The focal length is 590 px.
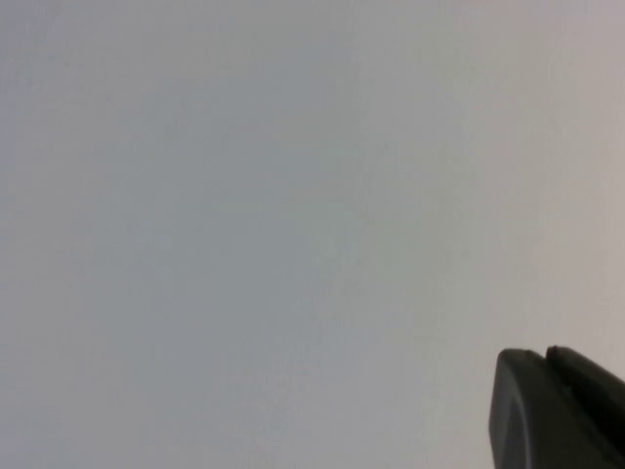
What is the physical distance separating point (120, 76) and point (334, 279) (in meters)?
0.264

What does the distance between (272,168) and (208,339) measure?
16.9 centimetres

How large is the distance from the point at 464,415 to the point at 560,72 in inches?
12.87

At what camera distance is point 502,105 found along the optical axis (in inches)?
21.38

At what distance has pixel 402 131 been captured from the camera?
0.542 m

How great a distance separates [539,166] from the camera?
0.548m

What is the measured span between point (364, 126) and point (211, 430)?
1.029ft

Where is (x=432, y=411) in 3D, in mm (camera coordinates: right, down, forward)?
(110, 161, 559)

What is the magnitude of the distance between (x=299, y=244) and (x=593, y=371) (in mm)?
447

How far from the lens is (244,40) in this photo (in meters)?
0.533

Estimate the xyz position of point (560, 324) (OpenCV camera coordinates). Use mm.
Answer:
(228, 79, 556)

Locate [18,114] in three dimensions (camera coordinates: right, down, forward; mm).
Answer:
(-263, -111, 531)

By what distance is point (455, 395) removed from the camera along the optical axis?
559mm

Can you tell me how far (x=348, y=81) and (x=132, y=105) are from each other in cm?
19.4

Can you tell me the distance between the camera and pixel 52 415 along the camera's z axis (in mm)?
545

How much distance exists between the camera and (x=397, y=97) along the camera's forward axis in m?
0.540

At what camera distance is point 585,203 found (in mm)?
551

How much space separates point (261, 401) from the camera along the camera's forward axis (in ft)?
1.820
